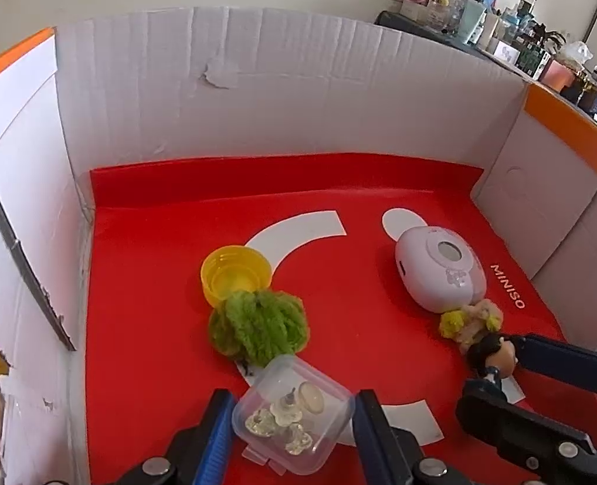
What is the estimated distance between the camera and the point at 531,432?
3.47 inches

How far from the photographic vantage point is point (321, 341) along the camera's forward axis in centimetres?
14.8

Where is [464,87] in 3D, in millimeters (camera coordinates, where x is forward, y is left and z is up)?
(193, -101, 101)

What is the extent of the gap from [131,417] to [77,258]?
0.081 m

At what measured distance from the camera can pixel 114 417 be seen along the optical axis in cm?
10.7

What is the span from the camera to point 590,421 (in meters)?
0.127

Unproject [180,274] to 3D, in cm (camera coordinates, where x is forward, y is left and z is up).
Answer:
(16.0, 5.4, -1.4)

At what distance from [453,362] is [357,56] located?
6.32 inches

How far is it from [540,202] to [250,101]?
0.191 meters

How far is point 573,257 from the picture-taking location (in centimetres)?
17.9

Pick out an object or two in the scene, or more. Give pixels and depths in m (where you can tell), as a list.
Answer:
- green fuzzy ball (261, 327): 0.122 m
- small clear plastic box (292, 421)
- figurine (493, 362): 0.137 m
- yellow cap (235, 274): 0.149 m

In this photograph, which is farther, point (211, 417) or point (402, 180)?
point (402, 180)

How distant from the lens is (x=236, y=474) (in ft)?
0.331

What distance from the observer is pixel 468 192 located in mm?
254

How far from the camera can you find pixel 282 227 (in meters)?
0.194

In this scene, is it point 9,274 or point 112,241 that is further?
point 112,241

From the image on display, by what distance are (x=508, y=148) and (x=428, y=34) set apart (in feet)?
2.846

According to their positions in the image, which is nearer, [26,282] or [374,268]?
[26,282]
